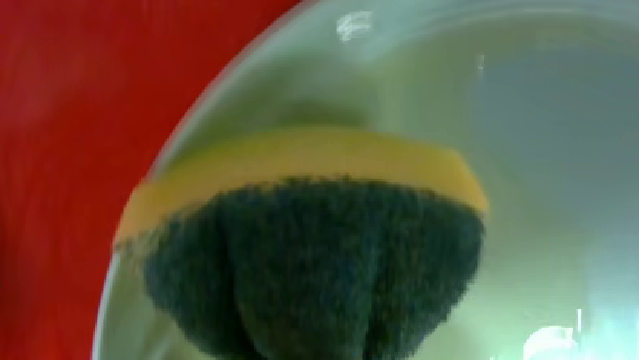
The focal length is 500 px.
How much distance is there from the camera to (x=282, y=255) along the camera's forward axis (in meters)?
0.079

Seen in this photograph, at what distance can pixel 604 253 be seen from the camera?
111 mm

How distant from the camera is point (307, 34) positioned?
102mm

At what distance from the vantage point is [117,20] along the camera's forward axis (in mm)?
105

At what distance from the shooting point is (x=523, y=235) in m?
0.110

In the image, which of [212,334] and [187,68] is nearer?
[212,334]

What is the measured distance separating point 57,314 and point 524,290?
107 millimetres

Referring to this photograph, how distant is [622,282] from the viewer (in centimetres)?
11.1

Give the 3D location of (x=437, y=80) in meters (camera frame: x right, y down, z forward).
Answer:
(0.025, -0.021, 0.105)

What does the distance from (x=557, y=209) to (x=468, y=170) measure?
0.022 metres

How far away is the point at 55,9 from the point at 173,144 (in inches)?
1.44

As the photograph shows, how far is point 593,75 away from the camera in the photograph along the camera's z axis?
10.5 centimetres

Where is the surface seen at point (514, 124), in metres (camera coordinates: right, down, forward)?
(0.042, -0.012, 0.106)

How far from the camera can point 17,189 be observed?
4.28 inches

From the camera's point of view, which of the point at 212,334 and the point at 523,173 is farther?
the point at 523,173

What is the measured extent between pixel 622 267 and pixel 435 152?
52 millimetres

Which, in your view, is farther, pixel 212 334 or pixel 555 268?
pixel 555 268

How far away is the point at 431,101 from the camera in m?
0.106

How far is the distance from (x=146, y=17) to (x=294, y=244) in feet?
0.197

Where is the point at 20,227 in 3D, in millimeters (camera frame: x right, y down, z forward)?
(-66, 11, 110)

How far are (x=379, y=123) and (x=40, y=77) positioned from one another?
72 millimetres
